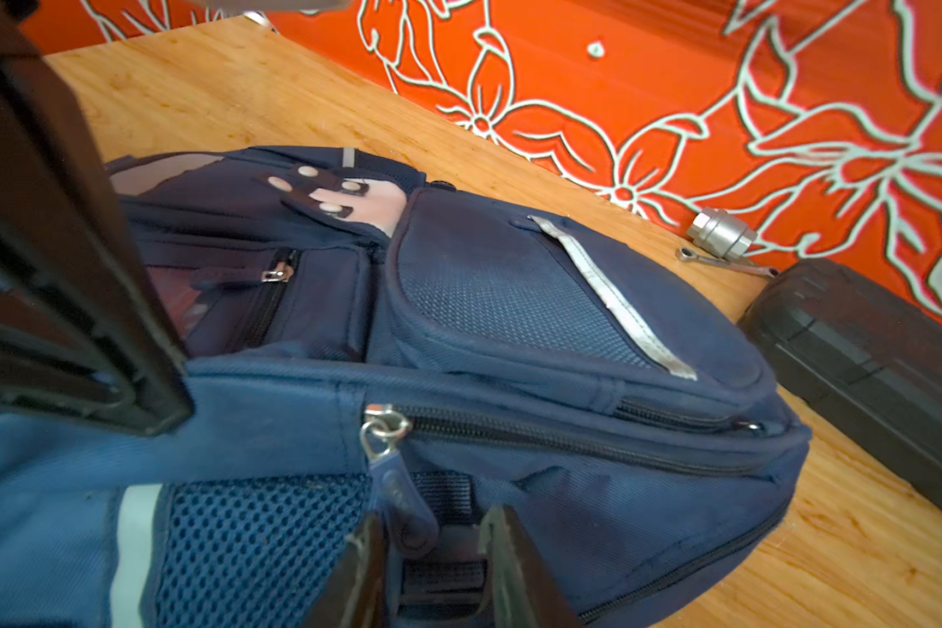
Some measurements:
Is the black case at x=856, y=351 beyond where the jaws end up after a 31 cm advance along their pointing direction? no
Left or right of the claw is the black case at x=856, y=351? right
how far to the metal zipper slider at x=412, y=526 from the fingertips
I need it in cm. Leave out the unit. 0.8
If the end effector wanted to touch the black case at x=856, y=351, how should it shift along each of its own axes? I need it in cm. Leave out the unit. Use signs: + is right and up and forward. [35.0, -7.4, 19.3]
